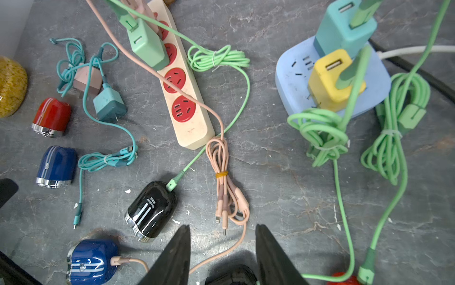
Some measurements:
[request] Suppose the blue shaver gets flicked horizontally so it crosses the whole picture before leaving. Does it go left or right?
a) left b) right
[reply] b
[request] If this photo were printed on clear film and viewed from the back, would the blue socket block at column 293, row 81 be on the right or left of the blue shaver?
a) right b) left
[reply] b
